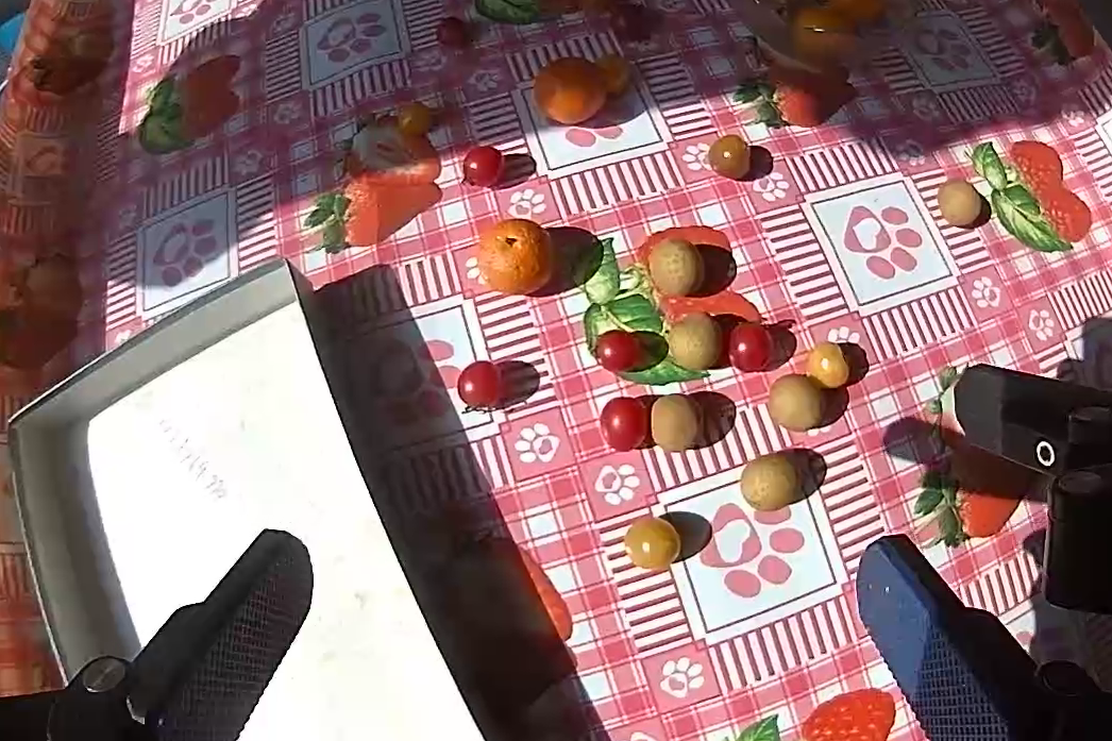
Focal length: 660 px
(1) Say the white tray at pixel 204,435 is blown rightward. Does it drift toward the edge or the middle of the image?
Solution: the middle
(2) Which half of a non-mirrored copy of this photo contains the part of the white tray at pixel 204,435, left or right?
Solution: left
